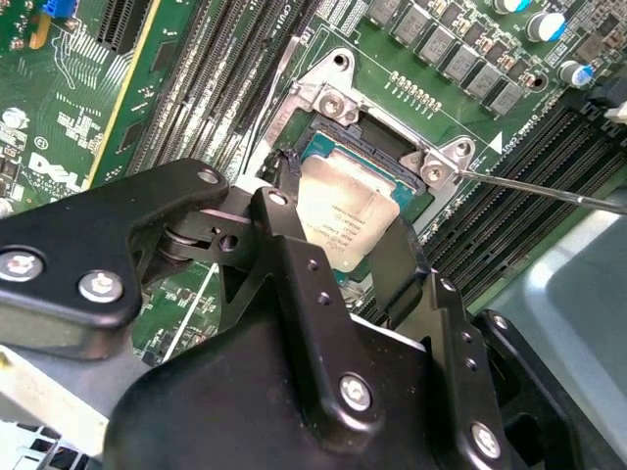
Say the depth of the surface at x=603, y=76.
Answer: 13.1 cm
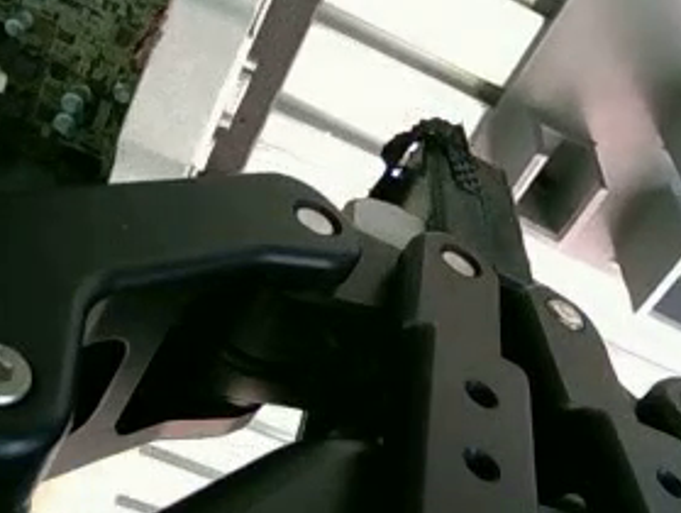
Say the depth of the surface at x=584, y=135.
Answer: 37.0 cm
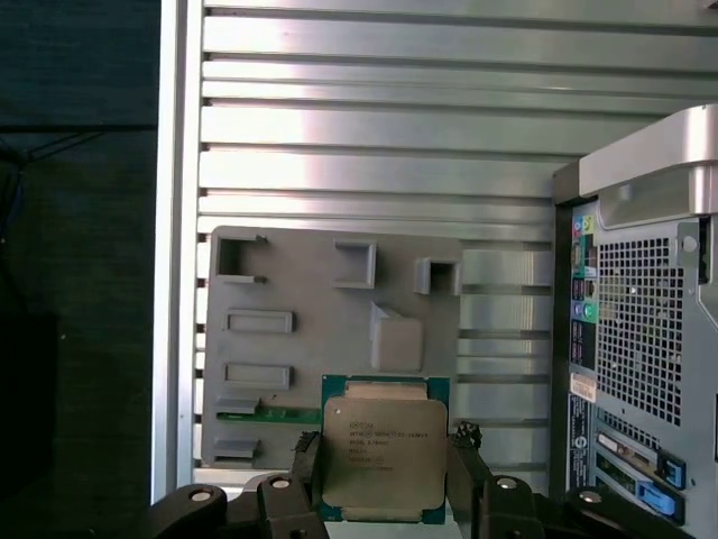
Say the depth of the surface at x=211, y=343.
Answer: 38.3 cm
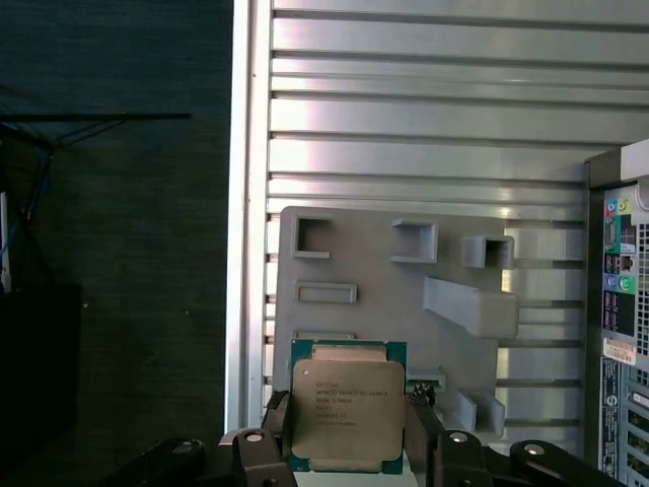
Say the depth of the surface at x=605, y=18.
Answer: 39.5 cm
